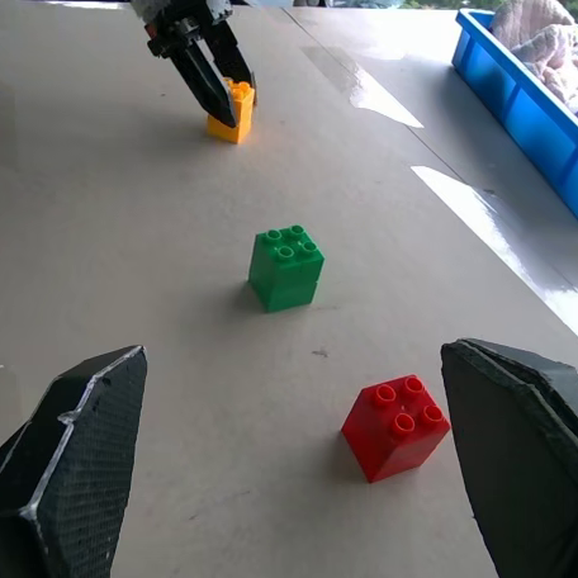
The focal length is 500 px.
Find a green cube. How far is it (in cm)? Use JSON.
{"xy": [287, 266], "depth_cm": 27.4}
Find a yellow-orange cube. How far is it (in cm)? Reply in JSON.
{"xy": [242, 124], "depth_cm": 40.9}
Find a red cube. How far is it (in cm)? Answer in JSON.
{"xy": [397, 427], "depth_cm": 20.4}
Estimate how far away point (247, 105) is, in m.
0.41
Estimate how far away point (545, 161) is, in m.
0.46
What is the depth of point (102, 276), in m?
0.30
